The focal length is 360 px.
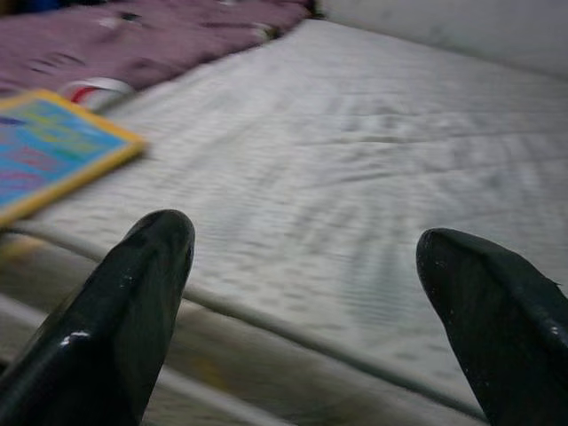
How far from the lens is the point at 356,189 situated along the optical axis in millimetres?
415

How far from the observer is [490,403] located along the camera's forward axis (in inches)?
2.75

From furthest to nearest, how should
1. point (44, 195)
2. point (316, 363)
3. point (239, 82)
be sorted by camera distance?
point (239, 82) → point (44, 195) → point (316, 363)

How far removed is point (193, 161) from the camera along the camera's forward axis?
41.0 centimetres

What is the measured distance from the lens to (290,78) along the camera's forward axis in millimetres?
709

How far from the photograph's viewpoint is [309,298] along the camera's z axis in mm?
277

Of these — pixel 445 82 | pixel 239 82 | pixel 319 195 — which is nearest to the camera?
pixel 319 195

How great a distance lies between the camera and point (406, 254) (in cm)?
33.6

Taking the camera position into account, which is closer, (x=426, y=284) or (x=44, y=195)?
(x=426, y=284)

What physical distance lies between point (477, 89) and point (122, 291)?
1.04 metres

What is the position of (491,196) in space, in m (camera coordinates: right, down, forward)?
(0.263, -0.021, 0.455)

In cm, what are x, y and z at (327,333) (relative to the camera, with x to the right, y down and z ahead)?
(3.0, 8.6, 25.5)

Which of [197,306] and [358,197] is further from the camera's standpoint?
[358,197]

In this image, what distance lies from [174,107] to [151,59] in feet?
0.42

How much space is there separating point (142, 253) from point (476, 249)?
6.9 cm

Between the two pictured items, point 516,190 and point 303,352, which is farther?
point 516,190

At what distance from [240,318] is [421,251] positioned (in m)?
0.18

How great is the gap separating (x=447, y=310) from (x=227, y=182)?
32.1cm

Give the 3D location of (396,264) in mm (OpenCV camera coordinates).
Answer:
(100, 46, 323)

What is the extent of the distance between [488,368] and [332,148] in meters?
0.44

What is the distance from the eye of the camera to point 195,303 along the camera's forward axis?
26.5 centimetres

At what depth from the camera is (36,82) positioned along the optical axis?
0.44 meters

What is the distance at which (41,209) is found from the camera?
30.8 cm
